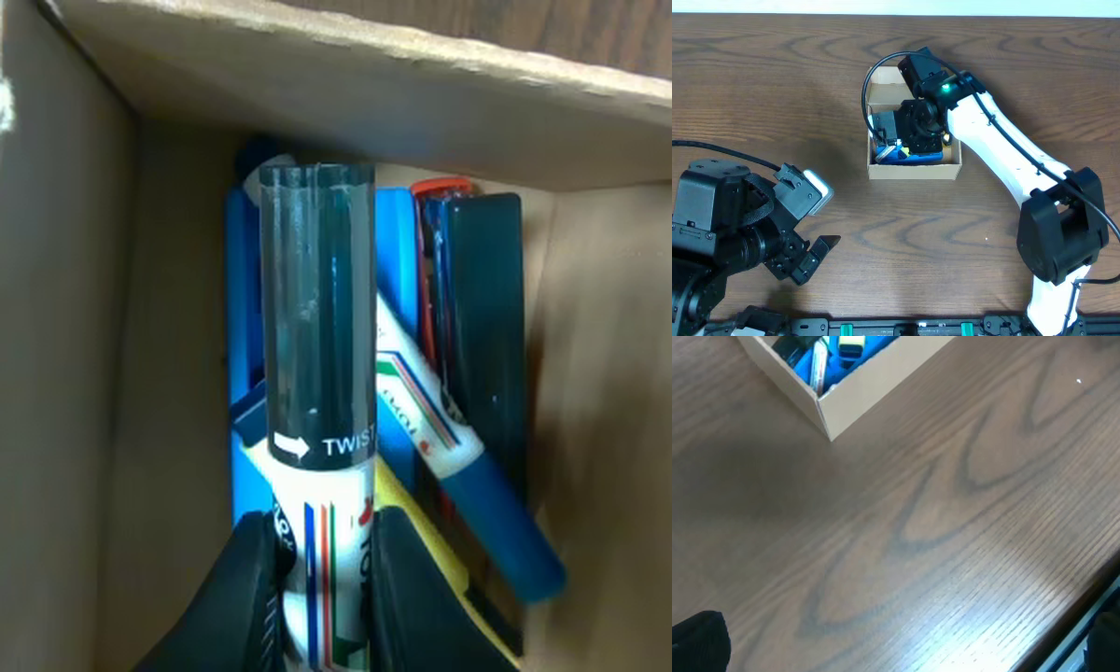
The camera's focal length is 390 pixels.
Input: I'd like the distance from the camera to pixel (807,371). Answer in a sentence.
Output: In this image, the depth of pixel (807,371) is roughly 400 millimeters.
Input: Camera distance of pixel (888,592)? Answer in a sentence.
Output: The distance from the camera to pixel (888,592) comes out to 379 millimeters.
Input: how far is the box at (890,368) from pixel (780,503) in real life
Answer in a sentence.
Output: distance from pixel (780,503) to the box at (890,368) is roughly 170 millimeters
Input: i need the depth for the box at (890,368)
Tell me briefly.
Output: The box at (890,368) sits 366 millimeters from the camera.
